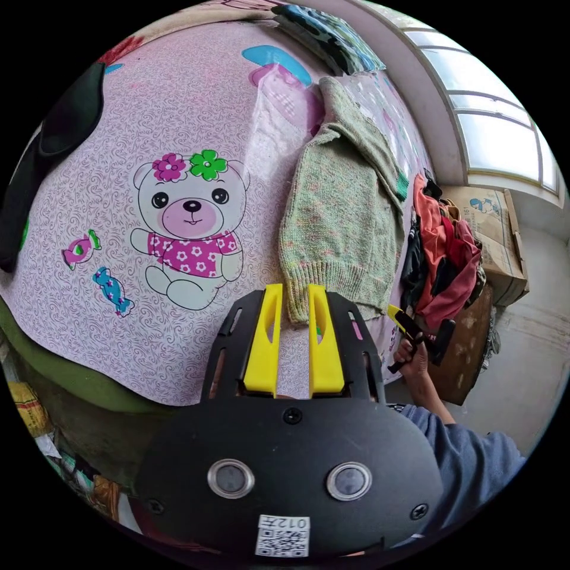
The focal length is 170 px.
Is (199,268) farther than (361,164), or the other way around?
(361,164)

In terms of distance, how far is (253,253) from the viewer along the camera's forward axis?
187mm

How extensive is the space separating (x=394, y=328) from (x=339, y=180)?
0.618 metres

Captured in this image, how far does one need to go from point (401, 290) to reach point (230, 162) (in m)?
0.677

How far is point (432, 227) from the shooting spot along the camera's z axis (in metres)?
0.572

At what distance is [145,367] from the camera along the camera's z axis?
120 millimetres

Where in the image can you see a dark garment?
(60, 136)

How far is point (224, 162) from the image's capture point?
0.139 meters

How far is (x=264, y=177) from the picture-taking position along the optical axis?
0.575 ft

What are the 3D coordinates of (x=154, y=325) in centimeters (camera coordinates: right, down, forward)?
(-12.5, 3.3, 12.5)

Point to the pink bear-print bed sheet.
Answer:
[118,178]

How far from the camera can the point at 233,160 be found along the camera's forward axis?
0.472 feet

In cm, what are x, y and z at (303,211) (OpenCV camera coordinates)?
(2.2, -10.3, 20.9)

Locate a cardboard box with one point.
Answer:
(498, 237)

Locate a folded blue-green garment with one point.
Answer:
[326, 29]

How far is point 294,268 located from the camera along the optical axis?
202 mm

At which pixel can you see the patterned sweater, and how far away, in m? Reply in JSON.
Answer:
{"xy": [341, 219], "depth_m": 0.243}

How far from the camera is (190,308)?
0.144 meters

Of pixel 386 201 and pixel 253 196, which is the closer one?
pixel 253 196

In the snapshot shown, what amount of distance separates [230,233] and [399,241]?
0.484 m

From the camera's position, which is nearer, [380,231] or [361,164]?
[361,164]

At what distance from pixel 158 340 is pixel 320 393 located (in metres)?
0.152
